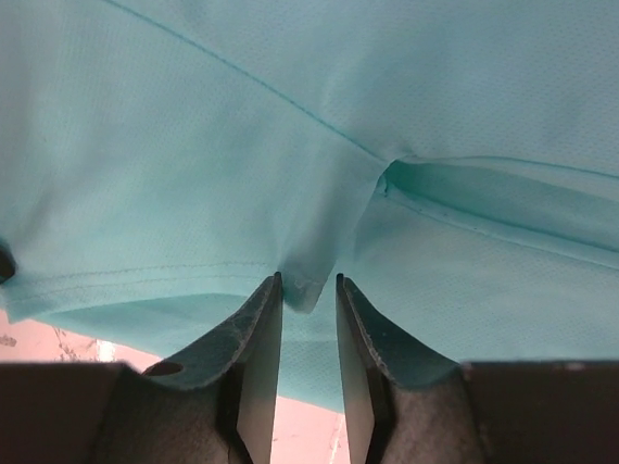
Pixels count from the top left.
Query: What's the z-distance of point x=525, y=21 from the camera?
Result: roughly 0.115 metres
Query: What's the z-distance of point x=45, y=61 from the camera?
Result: roughly 0.141 metres
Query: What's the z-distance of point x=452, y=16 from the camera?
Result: roughly 0.116 metres
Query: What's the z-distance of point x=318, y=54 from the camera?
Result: roughly 0.125 metres
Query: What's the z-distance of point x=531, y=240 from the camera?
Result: roughly 0.144 metres
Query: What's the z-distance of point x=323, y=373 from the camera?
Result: roughly 0.182 metres
